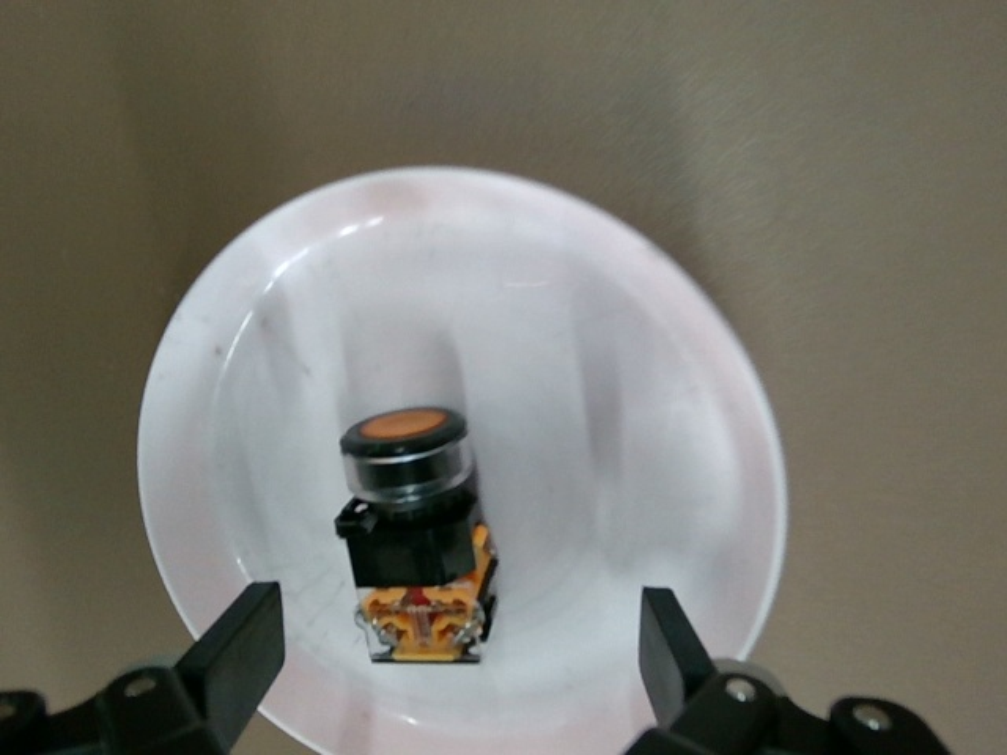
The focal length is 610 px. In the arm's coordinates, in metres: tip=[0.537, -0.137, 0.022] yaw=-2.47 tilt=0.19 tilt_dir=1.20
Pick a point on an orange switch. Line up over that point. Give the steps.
Orange switch: pixel (406, 537)
Going straight down, the gripper lands at: (468, 598)
Offset right in the picture ~ -0.015 m
Offset up in the picture ~ 0.018 m
Picture right, in the arm's axes = (cos(yaw), sin(yaw)) = (cos(-2.47), sin(-2.47)) = (-0.783, -0.622)
Picture up, in the arm's axes = (-sin(yaw), cos(yaw)) = (0.622, -0.783)
Move = offset right * picture right + offset up * picture up = -0.015 * (-0.783, -0.622) + 0.018 * (0.622, -0.783) = (0.023, -0.005) m
Target = tip + move = (0.537, -0.137) + (0.023, -0.005) = (0.560, -0.142) m
Length of the move = sqrt(0.023**2 + (-0.005)**2) = 0.024 m
Lined up to begin with (within 0.02 m)? 0.024 >= 0.02, so no
